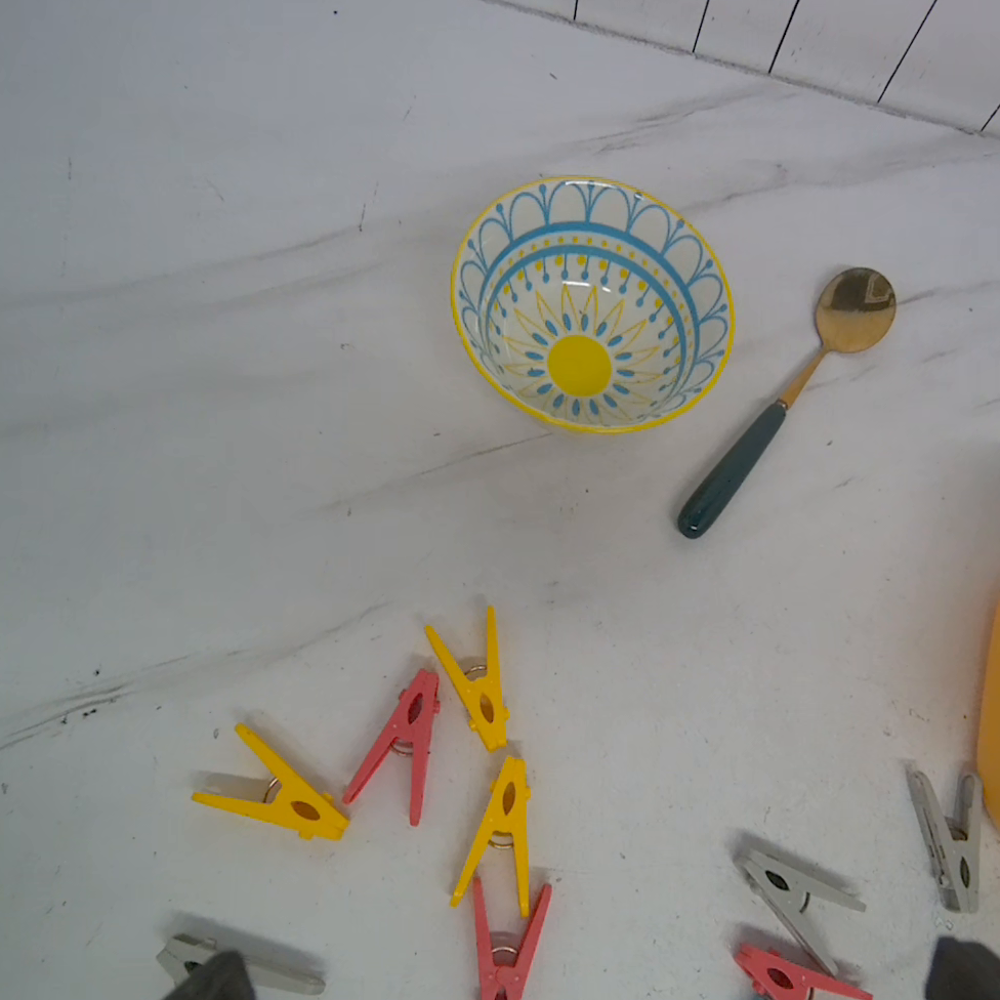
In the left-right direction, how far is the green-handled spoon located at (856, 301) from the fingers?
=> 15cm right
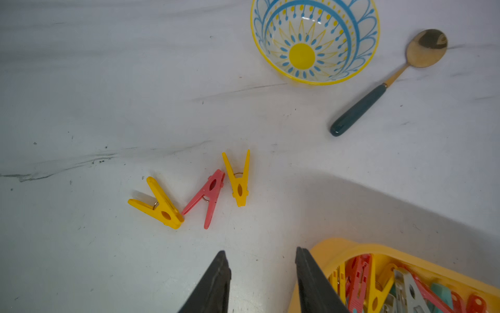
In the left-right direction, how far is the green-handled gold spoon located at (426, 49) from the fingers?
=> 20cm right
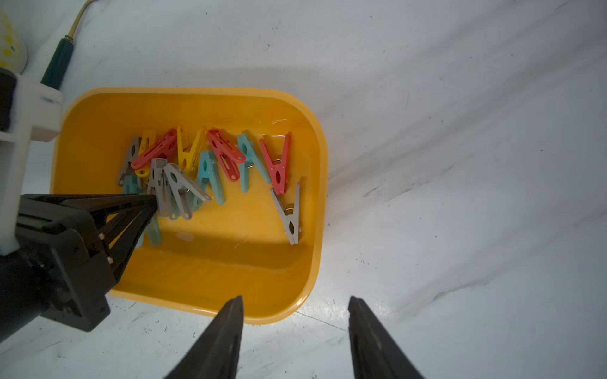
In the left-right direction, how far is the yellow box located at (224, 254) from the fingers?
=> 8cm left
